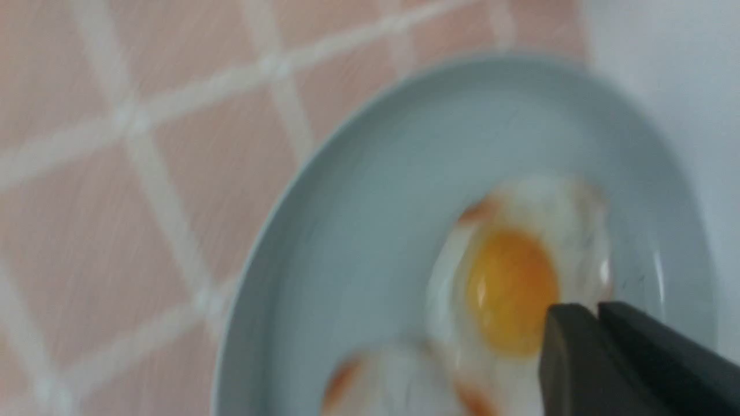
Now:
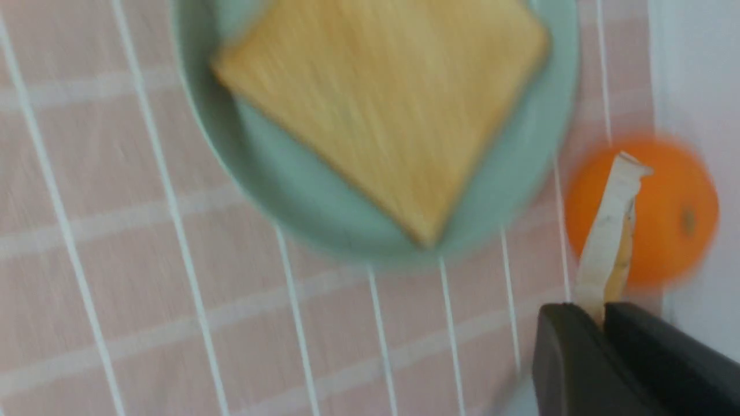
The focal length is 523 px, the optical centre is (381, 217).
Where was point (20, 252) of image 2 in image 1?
out of view
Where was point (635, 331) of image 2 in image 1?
on the gripper
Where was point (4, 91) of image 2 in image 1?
out of view
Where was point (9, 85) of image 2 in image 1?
out of view
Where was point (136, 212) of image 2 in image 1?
out of view
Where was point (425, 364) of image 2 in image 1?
[88, 214]
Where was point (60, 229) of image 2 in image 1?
out of view
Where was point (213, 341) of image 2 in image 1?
out of view
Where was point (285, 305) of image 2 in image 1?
out of view
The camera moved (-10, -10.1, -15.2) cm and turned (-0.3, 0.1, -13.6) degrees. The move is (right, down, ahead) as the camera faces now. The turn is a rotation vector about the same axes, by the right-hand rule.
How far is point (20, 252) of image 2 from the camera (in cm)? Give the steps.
Match in image 1: out of view, so can't triangulate
Depth ≈ 20.1 cm
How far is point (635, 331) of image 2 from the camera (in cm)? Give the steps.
Match in image 1: it moves with the camera, so can't triangulate
Depth ≈ 9.5 cm
